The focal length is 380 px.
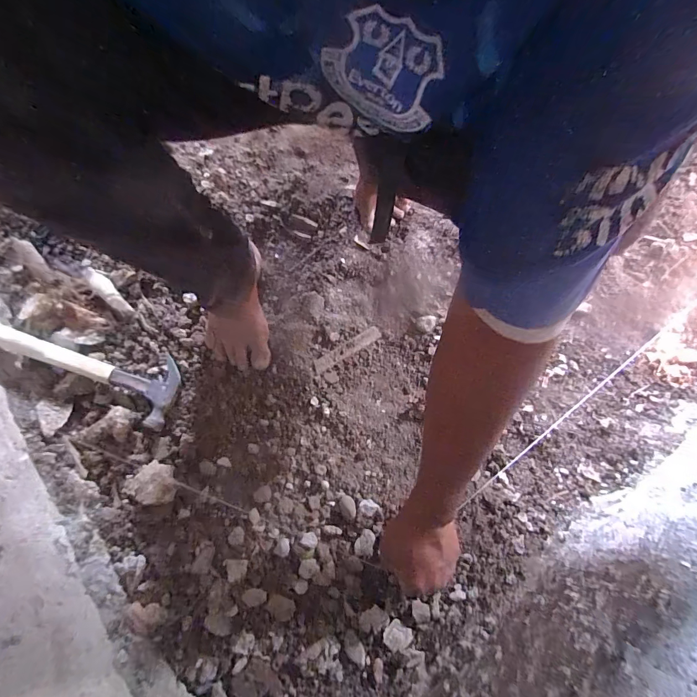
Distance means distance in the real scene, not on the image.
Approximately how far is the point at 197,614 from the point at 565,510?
50.3 centimetres

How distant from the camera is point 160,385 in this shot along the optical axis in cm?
55.6

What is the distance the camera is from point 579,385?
600 millimetres

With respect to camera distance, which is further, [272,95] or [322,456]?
[322,456]

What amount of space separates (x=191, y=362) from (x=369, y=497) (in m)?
0.337

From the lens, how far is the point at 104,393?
0.565 metres

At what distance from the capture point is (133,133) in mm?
329

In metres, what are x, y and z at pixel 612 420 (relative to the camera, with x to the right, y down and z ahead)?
(0.394, 0.107, 0.569)

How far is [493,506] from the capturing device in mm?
534

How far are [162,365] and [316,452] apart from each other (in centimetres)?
27.2

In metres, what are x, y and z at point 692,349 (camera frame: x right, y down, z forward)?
(0.548, 0.001, 0.607)

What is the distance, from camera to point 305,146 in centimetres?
72.1

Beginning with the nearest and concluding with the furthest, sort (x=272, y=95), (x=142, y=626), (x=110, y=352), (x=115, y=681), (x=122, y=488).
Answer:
1. (x=272, y=95)
2. (x=115, y=681)
3. (x=142, y=626)
4. (x=122, y=488)
5. (x=110, y=352)

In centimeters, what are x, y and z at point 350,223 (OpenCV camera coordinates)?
(0.3, -22.3, 68.2)

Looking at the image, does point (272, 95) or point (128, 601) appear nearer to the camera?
point (272, 95)

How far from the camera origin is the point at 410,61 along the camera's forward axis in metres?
0.206

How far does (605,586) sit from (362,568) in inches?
10.84

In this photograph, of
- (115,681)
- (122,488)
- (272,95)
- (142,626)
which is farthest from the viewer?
(122,488)

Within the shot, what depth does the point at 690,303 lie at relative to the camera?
2.058 ft

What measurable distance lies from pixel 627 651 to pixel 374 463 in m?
0.322

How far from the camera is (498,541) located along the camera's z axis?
514 mm

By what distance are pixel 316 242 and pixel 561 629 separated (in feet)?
2.028

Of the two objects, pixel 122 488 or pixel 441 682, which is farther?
pixel 122 488
